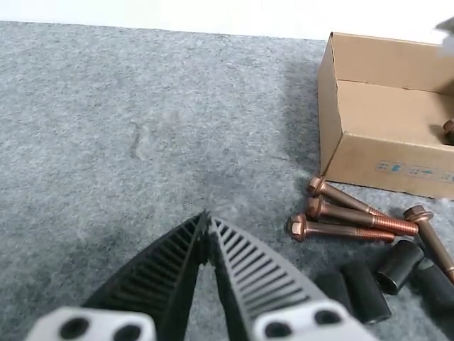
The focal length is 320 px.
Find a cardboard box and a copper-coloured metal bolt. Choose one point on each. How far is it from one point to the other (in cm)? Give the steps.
Cardboard box: pixel (386, 89), depth: about 34.0 cm
Copper-coloured metal bolt: pixel (317, 207), depth: about 22.7 cm
Offset in the image plane: about 15.4 cm
Depth offset = 34.0 - 22.7 = 11.3 cm
Total distance = sqrt(offset in the image plane^2 + depth offset^2) = sqrt(15.4^2 + 11.3^2) = 19.1 cm
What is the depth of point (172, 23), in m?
0.405
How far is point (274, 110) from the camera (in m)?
0.315
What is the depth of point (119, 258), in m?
0.211
